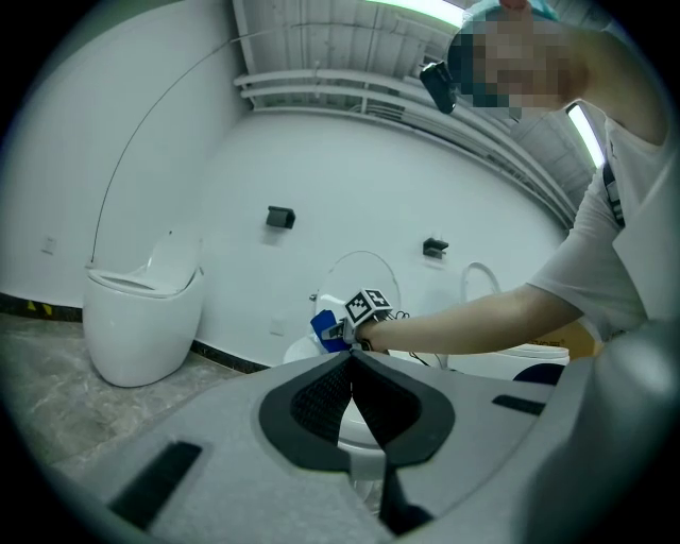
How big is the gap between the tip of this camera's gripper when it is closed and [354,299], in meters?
0.247

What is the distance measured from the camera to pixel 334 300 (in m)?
0.660

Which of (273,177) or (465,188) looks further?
(465,188)

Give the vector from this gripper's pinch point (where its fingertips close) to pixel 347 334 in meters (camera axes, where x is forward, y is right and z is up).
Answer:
(0.227, -0.002, -0.084)

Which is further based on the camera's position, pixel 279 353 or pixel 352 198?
pixel 352 198

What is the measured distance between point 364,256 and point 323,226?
0.473 m

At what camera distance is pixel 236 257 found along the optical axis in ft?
3.241

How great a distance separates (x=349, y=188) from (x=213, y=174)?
130.1 cm

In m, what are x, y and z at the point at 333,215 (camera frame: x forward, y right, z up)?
(1.105, -0.086, 0.400)

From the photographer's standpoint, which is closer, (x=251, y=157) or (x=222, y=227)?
(x=222, y=227)

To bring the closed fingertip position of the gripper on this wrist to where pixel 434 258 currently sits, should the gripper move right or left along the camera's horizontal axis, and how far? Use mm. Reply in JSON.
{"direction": "right", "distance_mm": 649}

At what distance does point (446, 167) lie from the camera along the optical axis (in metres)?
1.351

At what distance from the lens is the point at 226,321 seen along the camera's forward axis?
0.897 meters

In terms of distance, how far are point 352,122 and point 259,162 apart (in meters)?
1.076

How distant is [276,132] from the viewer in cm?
127.8

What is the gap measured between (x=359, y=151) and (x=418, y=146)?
0.700 metres

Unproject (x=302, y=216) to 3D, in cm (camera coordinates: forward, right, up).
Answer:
(108.5, -30.4, 39.2)

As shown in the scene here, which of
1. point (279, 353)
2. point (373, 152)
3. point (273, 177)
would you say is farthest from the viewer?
point (373, 152)

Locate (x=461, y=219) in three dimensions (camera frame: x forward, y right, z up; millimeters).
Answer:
(1214, 1035, 463)

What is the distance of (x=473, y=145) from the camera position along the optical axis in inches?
52.37

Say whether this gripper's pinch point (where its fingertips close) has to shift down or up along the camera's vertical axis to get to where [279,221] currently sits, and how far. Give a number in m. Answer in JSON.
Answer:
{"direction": "up", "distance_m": 0.374}

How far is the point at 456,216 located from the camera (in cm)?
121.4

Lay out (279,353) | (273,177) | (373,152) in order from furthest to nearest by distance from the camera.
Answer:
(373,152) > (273,177) > (279,353)

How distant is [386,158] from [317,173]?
660mm

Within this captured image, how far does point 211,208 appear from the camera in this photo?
105.1cm

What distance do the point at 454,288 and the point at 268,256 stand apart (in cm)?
134.7

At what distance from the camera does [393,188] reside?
1.205 metres
